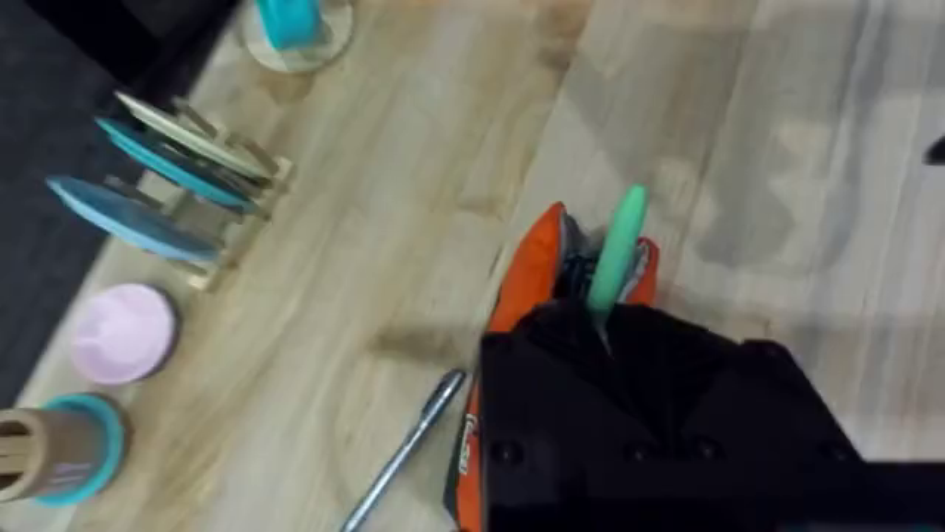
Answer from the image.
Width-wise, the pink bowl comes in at 0.081m.
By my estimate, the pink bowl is 0.426m from the camera.
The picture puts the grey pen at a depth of 0.400m.
